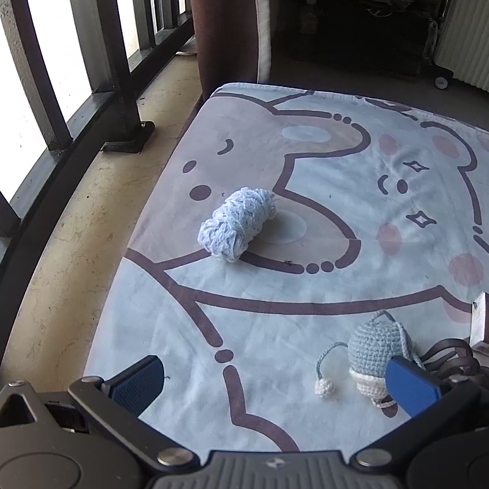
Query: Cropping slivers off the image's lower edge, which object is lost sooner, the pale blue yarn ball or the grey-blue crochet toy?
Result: the grey-blue crochet toy
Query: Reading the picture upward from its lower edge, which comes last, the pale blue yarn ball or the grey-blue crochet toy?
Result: the pale blue yarn ball
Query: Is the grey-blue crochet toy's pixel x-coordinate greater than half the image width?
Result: yes
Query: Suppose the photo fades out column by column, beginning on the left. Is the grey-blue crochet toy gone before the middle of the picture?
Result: no
